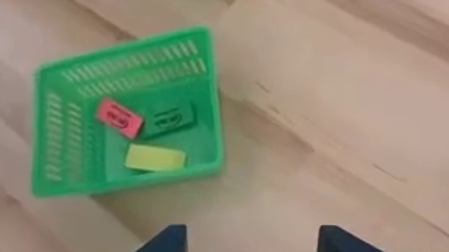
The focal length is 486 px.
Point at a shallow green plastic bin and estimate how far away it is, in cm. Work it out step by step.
Pixel: (79, 155)
Edges: (36, 127), (216, 99)
Size in the image = sqrt((216 - 36)**2 + (127 - 99)**2) = 182 px
Real size ~ 14.9 cm
Depth = focal length * real size / size in the image = 486 * 14.9 / 182 = 39.8 cm
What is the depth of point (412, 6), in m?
0.383
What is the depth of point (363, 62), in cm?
38.2
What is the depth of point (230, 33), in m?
0.425
